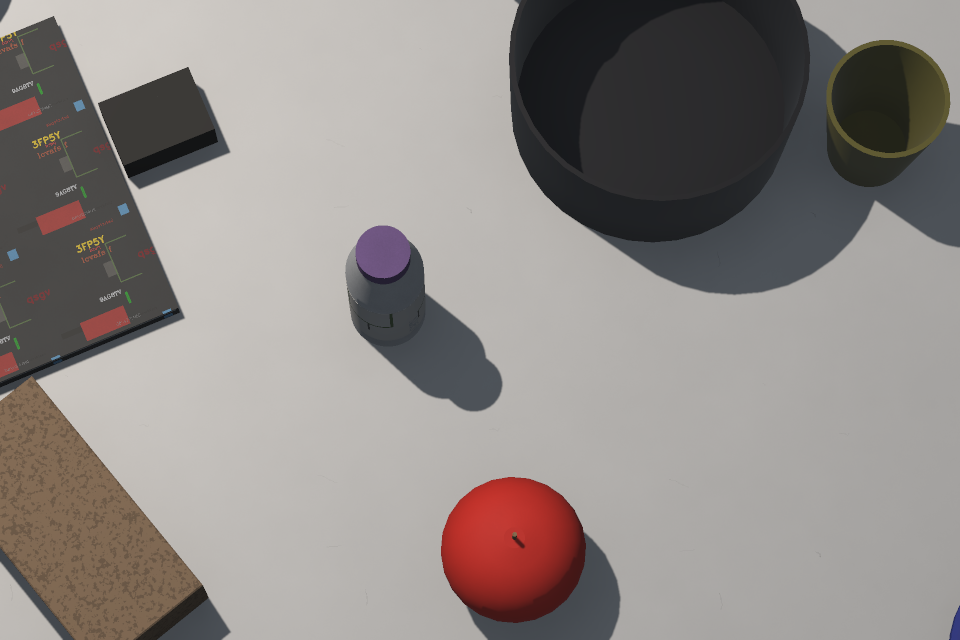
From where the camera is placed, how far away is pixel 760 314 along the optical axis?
188.1 centimetres

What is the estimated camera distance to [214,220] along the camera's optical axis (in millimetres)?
1893

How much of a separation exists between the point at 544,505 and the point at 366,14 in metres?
0.335

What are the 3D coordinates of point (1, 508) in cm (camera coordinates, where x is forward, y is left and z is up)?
(180.5, 26.8, -10.5)

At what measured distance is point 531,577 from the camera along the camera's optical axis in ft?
5.815

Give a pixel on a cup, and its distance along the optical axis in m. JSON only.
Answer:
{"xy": [883, 110], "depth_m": 1.904}

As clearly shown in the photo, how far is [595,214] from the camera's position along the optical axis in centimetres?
185.9

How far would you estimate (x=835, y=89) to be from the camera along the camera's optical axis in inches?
72.38

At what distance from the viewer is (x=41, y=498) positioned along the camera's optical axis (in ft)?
5.928

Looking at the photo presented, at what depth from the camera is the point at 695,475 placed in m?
1.858

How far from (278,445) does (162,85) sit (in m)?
0.222

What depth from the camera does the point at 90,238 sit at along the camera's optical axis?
73.97 inches

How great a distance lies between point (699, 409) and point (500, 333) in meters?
0.124

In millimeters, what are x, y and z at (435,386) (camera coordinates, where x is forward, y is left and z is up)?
(1870, 26, -39)

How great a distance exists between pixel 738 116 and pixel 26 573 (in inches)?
19.47
